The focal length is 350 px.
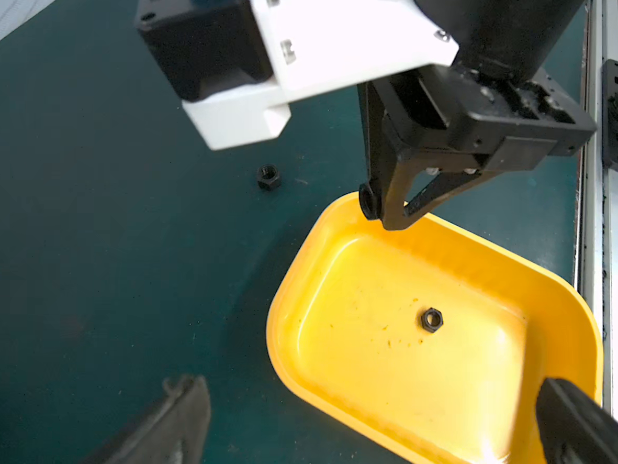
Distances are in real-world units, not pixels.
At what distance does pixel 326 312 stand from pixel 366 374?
0.059 metres

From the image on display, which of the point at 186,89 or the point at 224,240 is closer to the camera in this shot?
the point at 186,89

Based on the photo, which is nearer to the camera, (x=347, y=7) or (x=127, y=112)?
(x=347, y=7)

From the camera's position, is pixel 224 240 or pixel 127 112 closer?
pixel 224 240

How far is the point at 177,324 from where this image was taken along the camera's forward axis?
335 mm

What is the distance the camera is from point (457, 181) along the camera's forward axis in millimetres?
143

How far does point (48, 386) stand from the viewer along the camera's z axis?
1.061 feet

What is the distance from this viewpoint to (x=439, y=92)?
103 mm

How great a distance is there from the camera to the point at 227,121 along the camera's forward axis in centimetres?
10.8

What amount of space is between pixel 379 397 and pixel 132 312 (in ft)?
0.723

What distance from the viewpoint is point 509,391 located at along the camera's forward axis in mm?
290

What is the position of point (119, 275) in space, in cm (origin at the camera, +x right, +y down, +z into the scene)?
(-16.4, 3.3, 35.6)

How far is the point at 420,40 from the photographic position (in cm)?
10.0

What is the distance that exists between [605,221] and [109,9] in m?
0.676

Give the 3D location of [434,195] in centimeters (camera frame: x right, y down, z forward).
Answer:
(6.1, -1.7, 16.1)

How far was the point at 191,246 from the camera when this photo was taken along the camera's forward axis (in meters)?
0.363

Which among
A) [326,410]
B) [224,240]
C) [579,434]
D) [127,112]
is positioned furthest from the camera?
[127,112]

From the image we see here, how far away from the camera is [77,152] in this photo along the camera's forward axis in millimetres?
410

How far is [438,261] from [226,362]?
0.666 ft

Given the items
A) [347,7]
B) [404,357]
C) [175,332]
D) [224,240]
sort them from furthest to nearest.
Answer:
[224,240], [175,332], [404,357], [347,7]

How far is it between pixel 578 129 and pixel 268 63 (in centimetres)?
10.1

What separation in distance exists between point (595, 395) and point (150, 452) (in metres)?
0.285

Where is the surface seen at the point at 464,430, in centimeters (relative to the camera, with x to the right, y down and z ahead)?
(12.8, 15.1, 28.3)
